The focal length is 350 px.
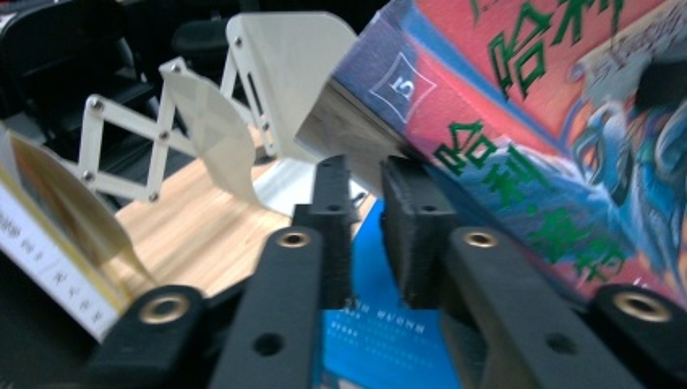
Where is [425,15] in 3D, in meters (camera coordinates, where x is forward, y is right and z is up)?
(0.106, 0.025, 0.054)

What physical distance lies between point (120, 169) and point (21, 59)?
627mm

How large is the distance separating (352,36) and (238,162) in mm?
146

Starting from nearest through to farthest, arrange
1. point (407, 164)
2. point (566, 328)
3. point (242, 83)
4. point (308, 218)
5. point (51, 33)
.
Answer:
point (566, 328) < point (308, 218) < point (407, 164) < point (242, 83) < point (51, 33)

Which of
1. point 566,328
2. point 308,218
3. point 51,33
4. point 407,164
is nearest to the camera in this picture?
point 566,328

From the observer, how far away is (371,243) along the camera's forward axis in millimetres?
271

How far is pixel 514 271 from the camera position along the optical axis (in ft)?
0.205

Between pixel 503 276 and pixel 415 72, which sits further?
pixel 415 72

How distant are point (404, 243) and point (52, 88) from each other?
6.186 ft

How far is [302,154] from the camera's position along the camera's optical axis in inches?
16.83

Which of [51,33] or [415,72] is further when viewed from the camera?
[51,33]

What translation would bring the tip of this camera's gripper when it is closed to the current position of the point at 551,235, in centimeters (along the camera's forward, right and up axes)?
(0.3, 5.9, -0.7)

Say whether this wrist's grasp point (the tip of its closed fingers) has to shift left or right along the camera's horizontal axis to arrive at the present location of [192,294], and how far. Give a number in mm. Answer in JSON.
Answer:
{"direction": "left", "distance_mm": 37}

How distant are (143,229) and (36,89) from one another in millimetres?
1450

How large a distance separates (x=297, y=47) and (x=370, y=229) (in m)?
0.184

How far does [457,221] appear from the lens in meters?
0.079

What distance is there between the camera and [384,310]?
0.759 feet

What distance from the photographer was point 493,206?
109mm

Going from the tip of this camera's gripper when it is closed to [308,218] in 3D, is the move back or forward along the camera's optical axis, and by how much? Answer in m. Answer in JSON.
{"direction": "back", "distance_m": 0.030}

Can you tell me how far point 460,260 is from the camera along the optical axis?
68 millimetres

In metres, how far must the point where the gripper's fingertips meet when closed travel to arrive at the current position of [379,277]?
0.149

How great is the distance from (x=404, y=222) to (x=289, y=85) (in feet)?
1.040

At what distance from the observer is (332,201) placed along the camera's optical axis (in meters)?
0.086

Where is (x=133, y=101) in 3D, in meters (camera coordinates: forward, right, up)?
(1.410, -0.842, 0.375)

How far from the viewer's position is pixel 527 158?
10.9 centimetres

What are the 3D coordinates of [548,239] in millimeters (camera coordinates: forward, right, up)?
(116, 69, -15)

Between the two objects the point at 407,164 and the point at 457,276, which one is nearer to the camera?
the point at 457,276
